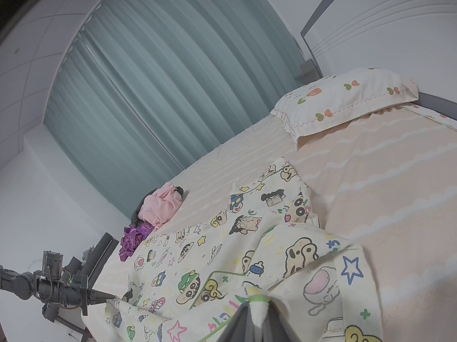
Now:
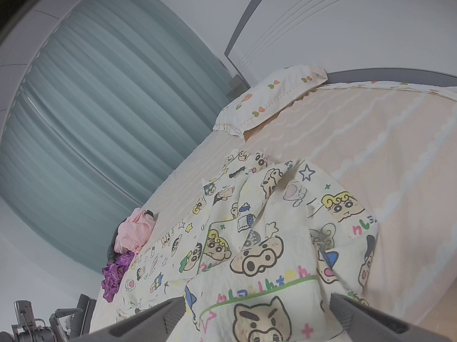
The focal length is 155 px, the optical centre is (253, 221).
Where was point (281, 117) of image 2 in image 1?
[350, 131]
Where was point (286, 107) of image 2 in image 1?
[360, 119]
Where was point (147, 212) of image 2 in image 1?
[176, 189]
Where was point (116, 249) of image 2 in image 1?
[139, 216]
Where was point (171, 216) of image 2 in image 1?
[196, 206]
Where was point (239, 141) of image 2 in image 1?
[291, 144]
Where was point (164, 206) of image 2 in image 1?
[195, 187]
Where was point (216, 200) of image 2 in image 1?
[235, 228]
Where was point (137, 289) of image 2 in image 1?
[143, 272]
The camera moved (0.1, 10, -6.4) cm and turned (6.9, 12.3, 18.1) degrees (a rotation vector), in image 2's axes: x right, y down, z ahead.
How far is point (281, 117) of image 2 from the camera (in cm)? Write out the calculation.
Match in image 1: (350, 131)
Lens distortion: too large to triangulate
Depth by eye ≈ 42.3 cm
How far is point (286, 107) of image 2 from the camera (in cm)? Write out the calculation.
Match in image 1: (360, 119)
Lens distortion: too large to triangulate
Depth by eye ≈ 45.7 cm
